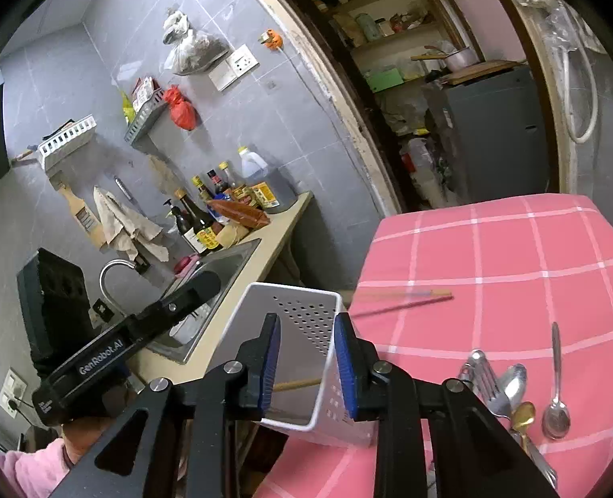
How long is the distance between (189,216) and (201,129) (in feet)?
1.08

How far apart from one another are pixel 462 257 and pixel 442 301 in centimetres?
7.6

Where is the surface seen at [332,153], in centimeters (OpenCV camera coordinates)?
(8.1, -29.7, 71.8)

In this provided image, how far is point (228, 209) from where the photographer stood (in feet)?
2.35

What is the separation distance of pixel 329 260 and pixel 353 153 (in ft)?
1.53

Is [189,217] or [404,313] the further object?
[189,217]

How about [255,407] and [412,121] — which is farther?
[412,121]

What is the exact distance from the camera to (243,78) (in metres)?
0.61

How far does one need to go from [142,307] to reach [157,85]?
2.799 feet

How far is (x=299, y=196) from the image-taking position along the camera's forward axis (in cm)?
83.0

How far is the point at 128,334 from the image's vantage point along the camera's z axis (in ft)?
0.31

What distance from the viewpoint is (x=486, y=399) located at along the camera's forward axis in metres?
0.15

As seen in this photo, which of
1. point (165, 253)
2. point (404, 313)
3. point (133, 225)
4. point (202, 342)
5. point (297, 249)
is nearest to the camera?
point (404, 313)

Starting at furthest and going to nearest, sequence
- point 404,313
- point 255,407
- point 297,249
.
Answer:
point 297,249
point 404,313
point 255,407

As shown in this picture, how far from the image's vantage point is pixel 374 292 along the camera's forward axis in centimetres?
35.6

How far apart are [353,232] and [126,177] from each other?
3.034ft

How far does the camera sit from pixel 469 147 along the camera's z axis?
2.690ft

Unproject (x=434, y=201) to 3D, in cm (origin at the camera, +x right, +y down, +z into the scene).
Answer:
(91.3, -34.3, 156.3)

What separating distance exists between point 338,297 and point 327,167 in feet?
2.08

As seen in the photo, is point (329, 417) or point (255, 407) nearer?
point (255, 407)

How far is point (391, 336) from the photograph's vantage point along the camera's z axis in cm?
28.4

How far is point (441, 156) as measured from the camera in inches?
55.51

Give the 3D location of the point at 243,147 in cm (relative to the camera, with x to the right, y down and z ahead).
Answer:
(-20.0, -32.8, 72.6)
